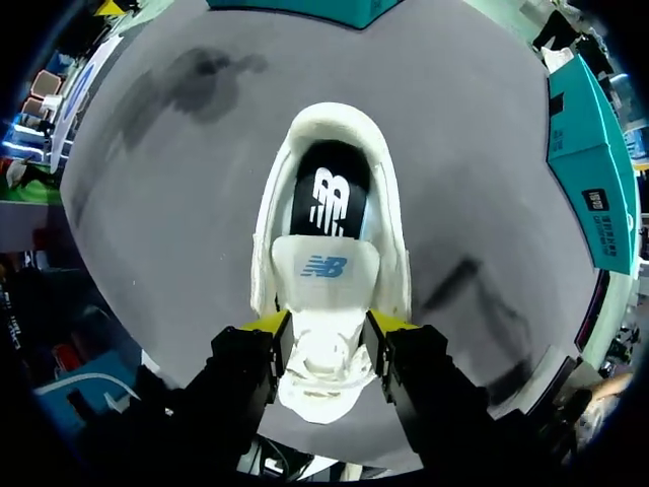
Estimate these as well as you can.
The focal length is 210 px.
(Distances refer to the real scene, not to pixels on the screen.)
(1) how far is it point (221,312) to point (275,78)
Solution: approximately 29.0 cm
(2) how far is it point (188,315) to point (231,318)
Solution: approximately 7.0 cm
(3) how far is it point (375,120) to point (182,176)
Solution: approximately 23.9 cm
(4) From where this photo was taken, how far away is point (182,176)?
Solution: approximately 21.6 cm
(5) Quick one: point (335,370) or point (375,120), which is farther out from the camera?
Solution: point (375,120)
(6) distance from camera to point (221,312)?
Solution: approximately 21.7 cm
